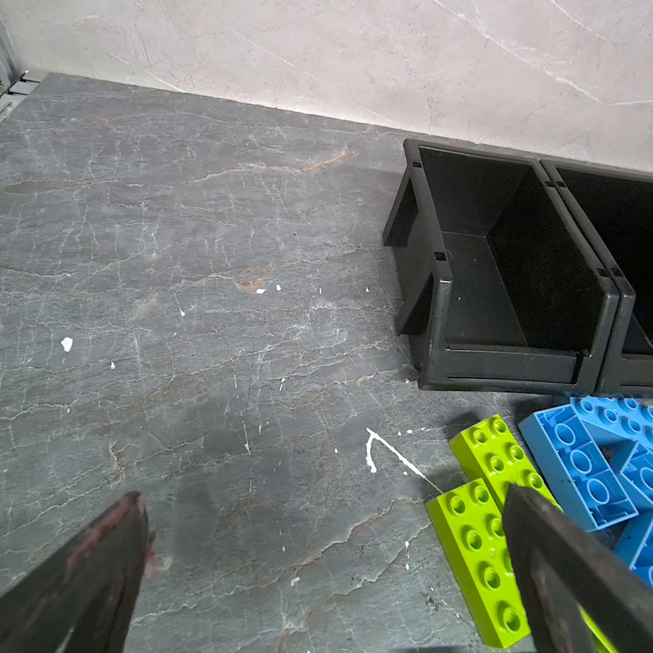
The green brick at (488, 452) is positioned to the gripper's right.
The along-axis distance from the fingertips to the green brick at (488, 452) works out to 10.0 centimeters.
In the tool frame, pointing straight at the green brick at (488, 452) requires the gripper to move down.
